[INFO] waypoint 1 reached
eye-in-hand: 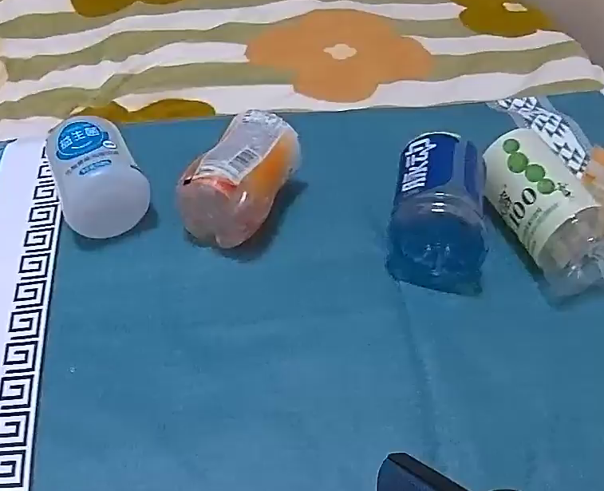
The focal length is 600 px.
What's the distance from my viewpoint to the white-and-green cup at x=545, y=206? 37.5 centimeters
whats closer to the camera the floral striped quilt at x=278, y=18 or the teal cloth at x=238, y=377 The teal cloth
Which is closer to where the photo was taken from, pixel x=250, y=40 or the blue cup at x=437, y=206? The blue cup at x=437, y=206
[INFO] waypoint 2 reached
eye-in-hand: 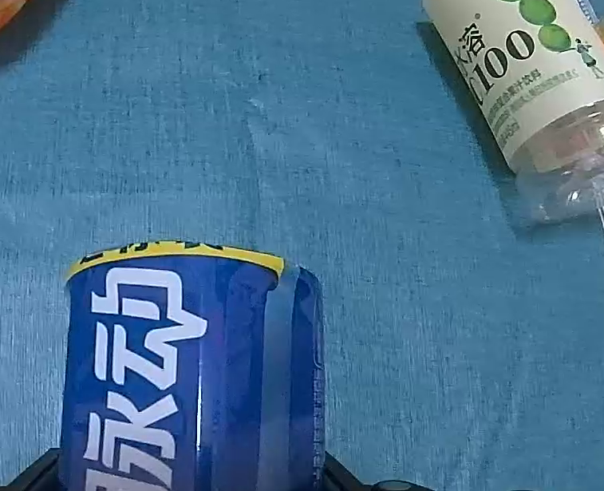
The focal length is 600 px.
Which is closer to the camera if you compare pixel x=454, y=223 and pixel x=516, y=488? Pixel x=516, y=488
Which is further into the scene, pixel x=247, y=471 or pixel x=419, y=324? Pixel x=419, y=324
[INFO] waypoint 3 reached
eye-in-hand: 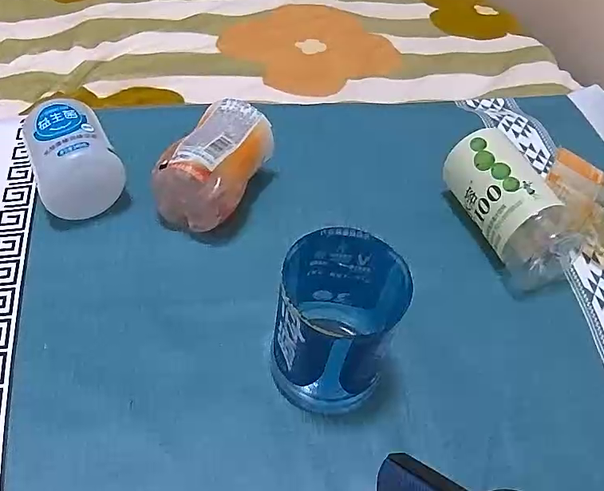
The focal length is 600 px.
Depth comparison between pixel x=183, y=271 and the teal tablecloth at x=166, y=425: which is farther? Pixel x=183, y=271
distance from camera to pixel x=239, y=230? 41.6 centimeters
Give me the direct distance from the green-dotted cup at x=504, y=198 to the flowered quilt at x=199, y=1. 77.6 centimeters
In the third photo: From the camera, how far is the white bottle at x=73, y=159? 36.7 centimeters
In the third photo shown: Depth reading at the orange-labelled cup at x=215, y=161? 37.6 centimeters
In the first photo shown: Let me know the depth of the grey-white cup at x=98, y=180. 36.9 centimeters
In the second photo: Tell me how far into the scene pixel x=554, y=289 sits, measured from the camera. 23.1 centimeters
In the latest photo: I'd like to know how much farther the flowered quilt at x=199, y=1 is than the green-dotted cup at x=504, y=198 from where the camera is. 59.5 centimeters
